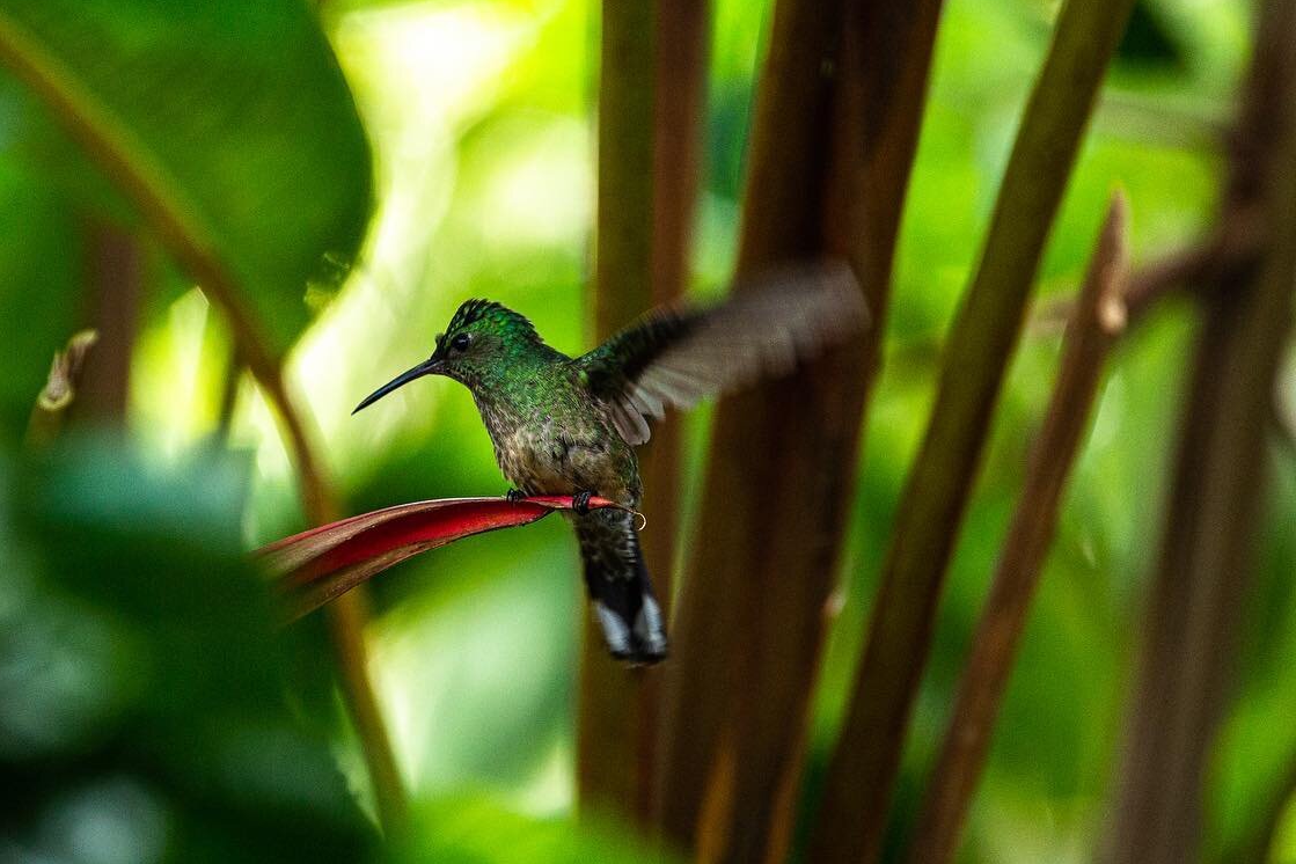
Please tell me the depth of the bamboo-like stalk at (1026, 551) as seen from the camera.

583 mm

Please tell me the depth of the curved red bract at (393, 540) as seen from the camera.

379 mm

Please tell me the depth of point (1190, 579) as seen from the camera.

703 mm

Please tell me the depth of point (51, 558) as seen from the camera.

288 mm

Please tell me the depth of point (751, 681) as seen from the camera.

568 mm

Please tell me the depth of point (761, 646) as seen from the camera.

566 mm

